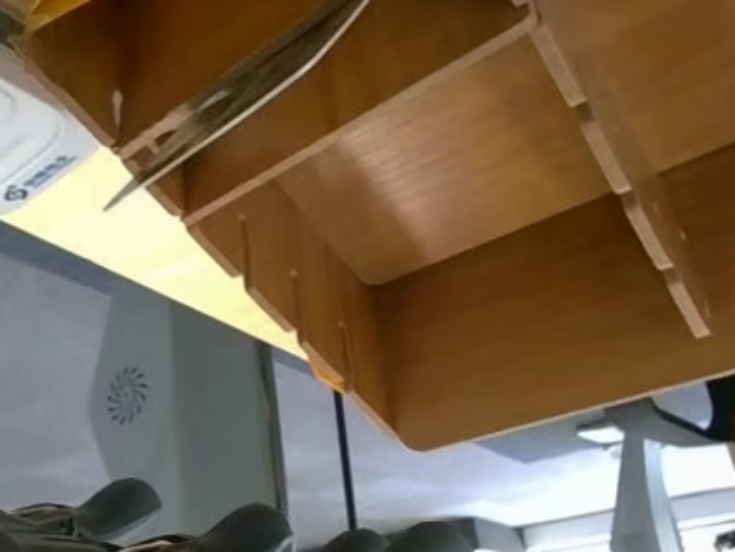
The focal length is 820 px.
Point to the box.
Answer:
(600, 176)

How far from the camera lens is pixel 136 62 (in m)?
0.207

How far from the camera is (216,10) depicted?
0.195 m

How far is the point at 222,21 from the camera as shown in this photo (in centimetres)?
19.3

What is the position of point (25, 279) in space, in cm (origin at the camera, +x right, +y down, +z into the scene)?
(-82.1, 0.5, 188.6)

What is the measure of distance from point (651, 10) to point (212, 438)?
1.097 metres

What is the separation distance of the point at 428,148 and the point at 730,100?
79 millimetres

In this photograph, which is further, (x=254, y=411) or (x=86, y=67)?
(x=254, y=411)

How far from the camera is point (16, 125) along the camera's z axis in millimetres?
262

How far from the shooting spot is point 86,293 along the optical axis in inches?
78.92

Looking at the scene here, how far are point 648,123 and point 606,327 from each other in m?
0.057

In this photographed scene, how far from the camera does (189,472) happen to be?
1.144 m

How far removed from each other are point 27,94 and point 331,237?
0.108m

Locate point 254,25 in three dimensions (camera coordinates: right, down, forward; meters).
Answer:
(-0.026, -0.055, 0.186)

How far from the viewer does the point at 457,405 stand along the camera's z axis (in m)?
0.264

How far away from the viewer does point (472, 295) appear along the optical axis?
0.903 feet

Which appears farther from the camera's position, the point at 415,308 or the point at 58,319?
the point at 58,319

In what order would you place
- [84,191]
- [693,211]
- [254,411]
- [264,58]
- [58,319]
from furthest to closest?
[58,319] → [254,411] → [84,191] → [693,211] → [264,58]
